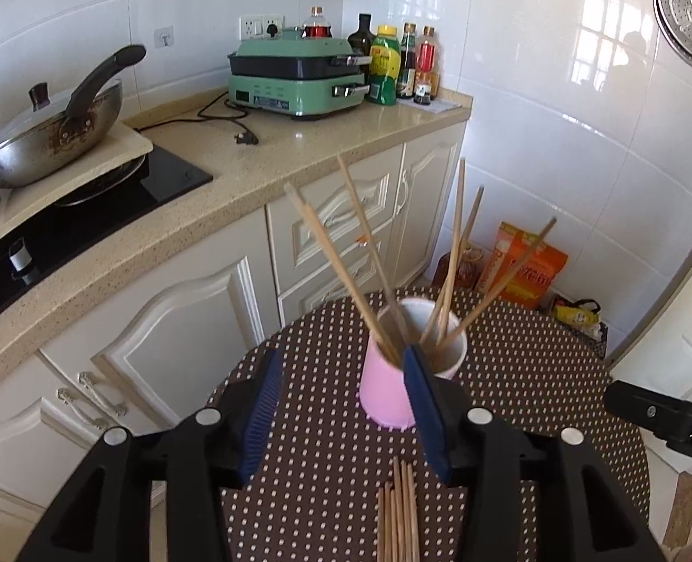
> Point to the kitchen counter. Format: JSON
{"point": [286, 153]}
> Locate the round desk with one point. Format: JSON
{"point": [523, 368]}
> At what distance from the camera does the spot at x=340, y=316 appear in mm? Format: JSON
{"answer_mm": 387}
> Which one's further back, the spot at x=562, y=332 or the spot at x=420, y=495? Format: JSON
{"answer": "spot at x=562, y=332"}
